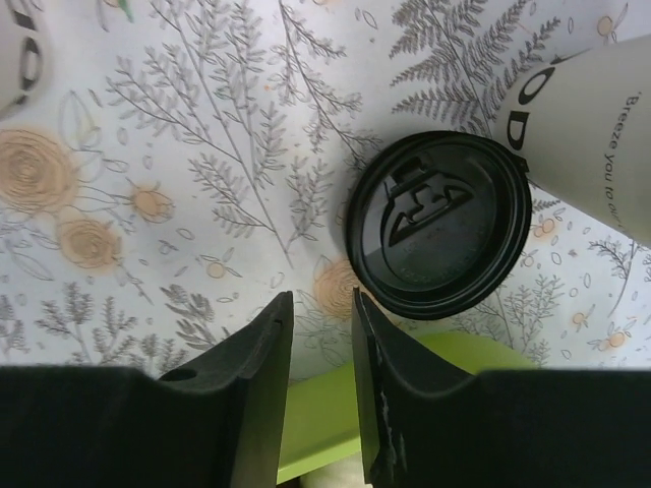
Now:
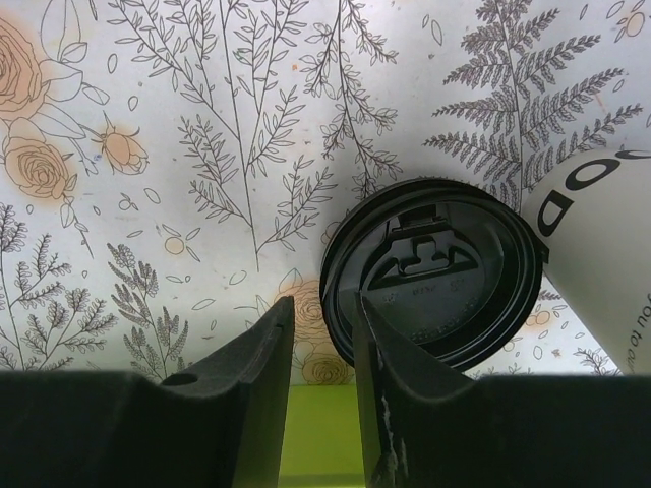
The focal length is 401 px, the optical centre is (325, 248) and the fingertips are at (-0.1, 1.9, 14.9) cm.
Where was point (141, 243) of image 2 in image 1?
[188, 277]
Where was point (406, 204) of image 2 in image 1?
[392, 164]
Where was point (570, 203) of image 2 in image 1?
[527, 115]
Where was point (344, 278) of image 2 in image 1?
[366, 243]
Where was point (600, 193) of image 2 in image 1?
[547, 97]
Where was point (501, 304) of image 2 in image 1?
[505, 224]
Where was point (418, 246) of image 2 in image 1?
[416, 195]
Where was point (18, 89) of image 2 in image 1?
[56, 183]
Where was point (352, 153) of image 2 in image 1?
[336, 140]
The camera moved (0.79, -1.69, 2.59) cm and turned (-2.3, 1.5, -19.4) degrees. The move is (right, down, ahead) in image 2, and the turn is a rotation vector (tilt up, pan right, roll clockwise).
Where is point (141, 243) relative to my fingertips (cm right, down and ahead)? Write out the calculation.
In image 1: (188, 277)
Lens distortion: small
Corrected for the turn = (188, 277) rotated by (2.3, -1.5, 19.4) degrees = (177, 212)
Shift in x = 177 - 141 = 36 px
Pixels from centre = 177 - 325 = -148 px
Depth = (focal length · move right - pixels from centre · move ahead) / shift = (401 · 0.79 - (-148) · 2.59) / 36 = (316.79 - (-383.32)) / 36 = 700.11 / 36 = 19.4 cm
Right of the camera = (x - centre x) · depth / focal length = (141 - 325) · 19.4 / 401 = -8.9 cm
Down from the camera = (y - centre y) · depth / focal length = (243 - 248) · 19.4 / 401 = -0.2 cm
From the fingertips = (right, down, depth) - fingertips = (-8.9, -0.2, 19.4) - (-0.1, 1.9, 14.9) = (-8.8, -2.1, 4.5) cm
Would the fingertips close on that exact spot? no
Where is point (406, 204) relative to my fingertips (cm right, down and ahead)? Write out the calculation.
In image 1: (392, 164)
Lens distortion: small
Corrected for the turn = (392, 164) rotated by (2.3, -1.5, 19.4) degrees = (409, 173)
Shift in y = 173 - 204 = -31 px
Pixels from centre = 173 - 248 = -75 px
Depth = (focal length · move down - pixels from centre · move ahead) / shift = (401 · (-1.69) - (-75) · 2.59) / (-31) = (-677.69 - (-194.25)) / (-31) = -483.44 / (-31) = 15.6 cm
Right of the camera = (x - centre x) · depth / focal length = (406 - 325) · 15.6 / 401 = 3.2 cm
Down from the camera = (y - centre y) · depth / focal length = (204 - 248) · 15.6 / 401 = -1.7 cm
From the fingertips = (right, down, depth) - fingertips = (3.2, -1.7, 15.6) - (-0.1, 1.9, 14.9) = (3.3, -3.6, 0.7) cm
Would the fingertips close on that exact spot? no
